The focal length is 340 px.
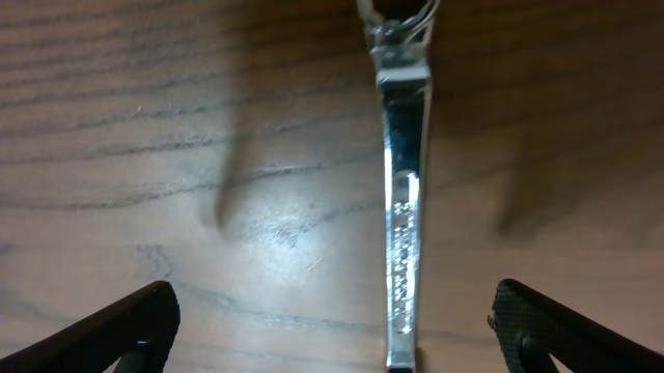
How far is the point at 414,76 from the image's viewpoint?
78 millimetres

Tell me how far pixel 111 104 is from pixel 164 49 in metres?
0.02

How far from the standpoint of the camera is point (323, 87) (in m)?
0.09

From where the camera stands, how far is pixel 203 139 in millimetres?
98

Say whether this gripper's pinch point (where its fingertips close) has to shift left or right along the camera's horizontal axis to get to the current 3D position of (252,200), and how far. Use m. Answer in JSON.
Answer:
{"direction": "left", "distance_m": 0.024}

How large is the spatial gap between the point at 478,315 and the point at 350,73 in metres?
0.10

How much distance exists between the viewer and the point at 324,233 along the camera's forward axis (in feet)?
0.36

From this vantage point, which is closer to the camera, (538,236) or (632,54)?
(632,54)

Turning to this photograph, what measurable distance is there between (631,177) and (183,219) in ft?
0.45

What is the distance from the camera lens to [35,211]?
0.369 ft

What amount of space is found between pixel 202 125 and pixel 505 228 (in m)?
0.10

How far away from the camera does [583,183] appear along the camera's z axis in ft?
0.32

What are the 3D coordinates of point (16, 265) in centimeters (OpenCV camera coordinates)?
(-11.6, 3.0, 12.4)

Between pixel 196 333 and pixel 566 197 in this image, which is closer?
pixel 566 197

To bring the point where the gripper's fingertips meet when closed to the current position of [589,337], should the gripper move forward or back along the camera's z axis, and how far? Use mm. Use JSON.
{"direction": "back", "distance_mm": 33}

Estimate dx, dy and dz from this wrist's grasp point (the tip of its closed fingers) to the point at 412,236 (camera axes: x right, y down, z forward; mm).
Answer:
(24, -20, 3)

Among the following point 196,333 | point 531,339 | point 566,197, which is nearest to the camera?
point 531,339

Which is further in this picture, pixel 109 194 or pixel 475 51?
pixel 109 194

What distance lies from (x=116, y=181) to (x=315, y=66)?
0.07m

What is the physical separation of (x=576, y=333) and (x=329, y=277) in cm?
7.3

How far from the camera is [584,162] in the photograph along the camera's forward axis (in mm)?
96

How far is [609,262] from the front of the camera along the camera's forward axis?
0.11 m

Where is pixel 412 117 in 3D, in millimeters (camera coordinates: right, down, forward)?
(20, -16, 80)

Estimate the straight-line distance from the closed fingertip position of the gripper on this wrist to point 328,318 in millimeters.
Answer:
38

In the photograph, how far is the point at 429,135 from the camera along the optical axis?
0.309 feet

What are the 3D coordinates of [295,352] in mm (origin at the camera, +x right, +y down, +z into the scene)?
(-14, 70, 139)

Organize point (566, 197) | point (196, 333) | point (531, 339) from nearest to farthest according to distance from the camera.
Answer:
1. point (531, 339)
2. point (566, 197)
3. point (196, 333)
